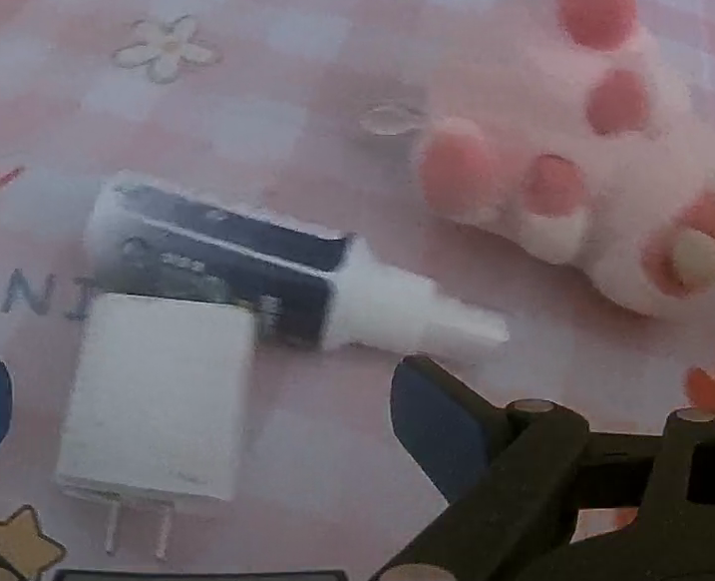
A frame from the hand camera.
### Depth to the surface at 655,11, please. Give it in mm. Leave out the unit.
310

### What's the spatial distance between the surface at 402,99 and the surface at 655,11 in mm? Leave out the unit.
145

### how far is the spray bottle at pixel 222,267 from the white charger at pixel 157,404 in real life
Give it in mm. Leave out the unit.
39

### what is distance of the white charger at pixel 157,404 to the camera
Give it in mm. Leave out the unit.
173

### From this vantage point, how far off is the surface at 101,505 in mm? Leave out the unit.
183

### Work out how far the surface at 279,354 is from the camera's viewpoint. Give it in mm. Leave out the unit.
209

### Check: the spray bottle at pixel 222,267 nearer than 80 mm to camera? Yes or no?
no

